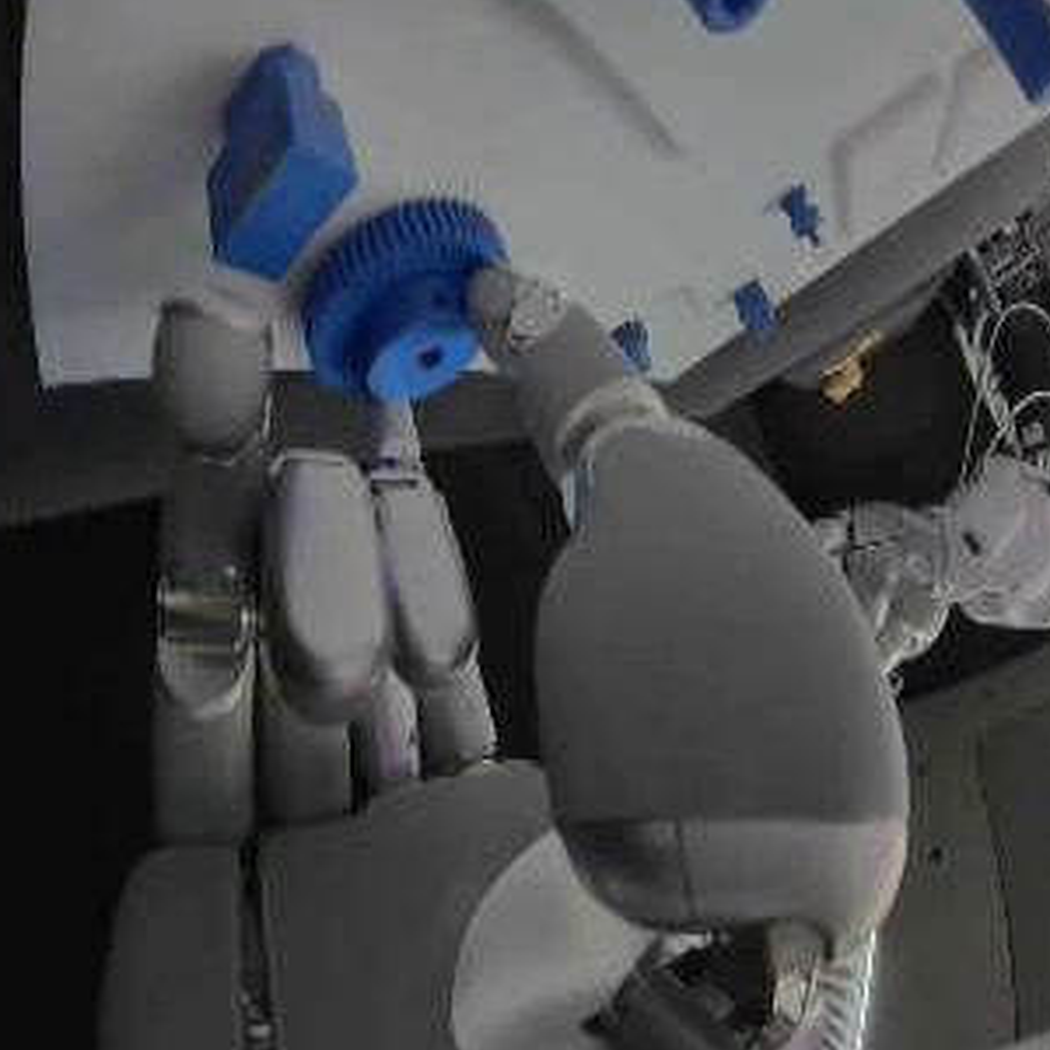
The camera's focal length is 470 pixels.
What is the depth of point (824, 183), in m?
0.16
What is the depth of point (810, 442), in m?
2.27
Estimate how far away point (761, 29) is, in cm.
8.1
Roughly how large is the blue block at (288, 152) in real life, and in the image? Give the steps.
Real size ≈ 3.1 cm
Opposite edges: (257, 279), (312, 58)
Apparent size = √((312 - 257)² + (279 - 58)²) = 228 px
